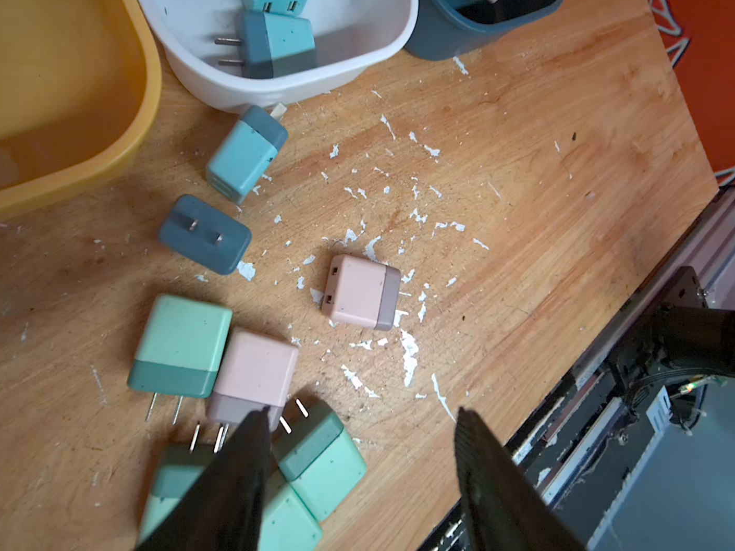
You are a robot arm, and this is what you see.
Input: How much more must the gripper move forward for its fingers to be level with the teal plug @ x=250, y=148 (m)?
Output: Approximately 0.132 m.
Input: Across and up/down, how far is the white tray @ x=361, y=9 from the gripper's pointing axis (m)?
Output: The alignment correction needed for the white tray @ x=361, y=9 in the gripper's frame is 0.002 m to the right and 0.107 m up.
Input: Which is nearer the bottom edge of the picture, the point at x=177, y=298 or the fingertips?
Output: The fingertips are closer to the bottom edge than the point at x=177, y=298.
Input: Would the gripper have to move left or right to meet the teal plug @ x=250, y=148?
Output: Left, that's it.
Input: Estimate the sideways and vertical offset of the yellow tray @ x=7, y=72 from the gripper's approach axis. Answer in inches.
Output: You'd move 7.3 in to the left and 2.9 in up.
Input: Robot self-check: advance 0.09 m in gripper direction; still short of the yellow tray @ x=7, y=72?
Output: yes
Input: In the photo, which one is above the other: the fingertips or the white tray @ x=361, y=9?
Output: In the photo, the white tray @ x=361, y=9 is above the fingertips.
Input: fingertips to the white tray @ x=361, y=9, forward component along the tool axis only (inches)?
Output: 9.7 in ahead.
